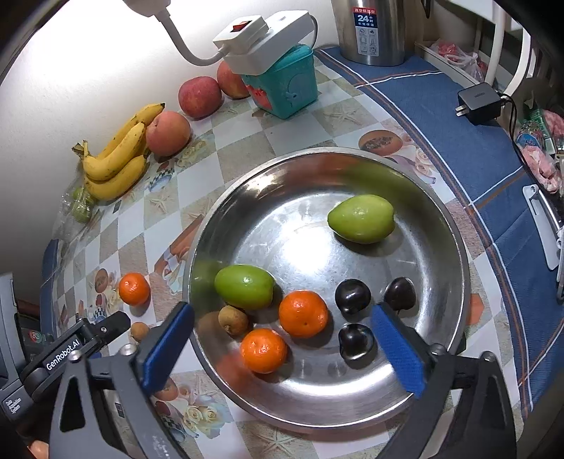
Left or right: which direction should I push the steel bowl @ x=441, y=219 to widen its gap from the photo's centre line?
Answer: right
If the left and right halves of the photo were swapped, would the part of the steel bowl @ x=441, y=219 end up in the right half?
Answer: no
